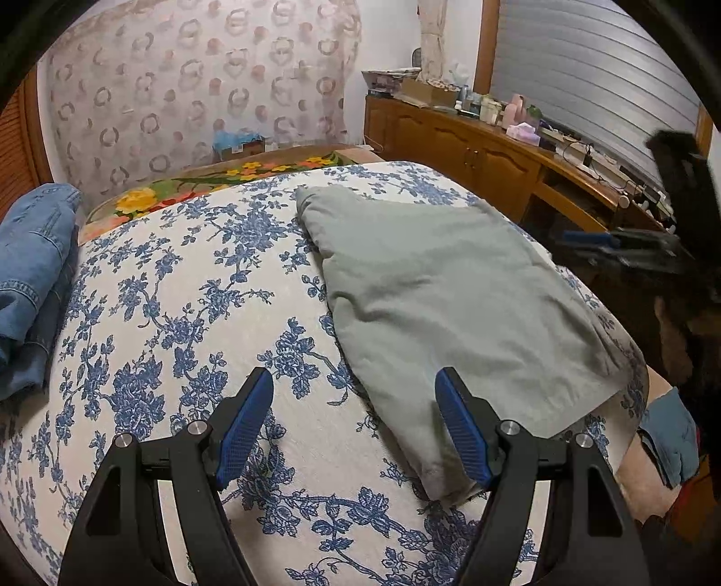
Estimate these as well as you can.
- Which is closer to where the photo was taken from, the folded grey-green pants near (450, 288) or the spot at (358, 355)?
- The spot at (358, 355).
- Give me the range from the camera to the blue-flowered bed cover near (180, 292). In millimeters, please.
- 187 mm.
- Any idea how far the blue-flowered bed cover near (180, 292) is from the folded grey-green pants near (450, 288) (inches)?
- 8.0 in.
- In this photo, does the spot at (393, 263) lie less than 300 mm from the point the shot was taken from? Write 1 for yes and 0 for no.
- 1
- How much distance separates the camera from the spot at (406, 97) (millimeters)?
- 1451 mm.
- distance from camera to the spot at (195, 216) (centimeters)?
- 26.3 cm.
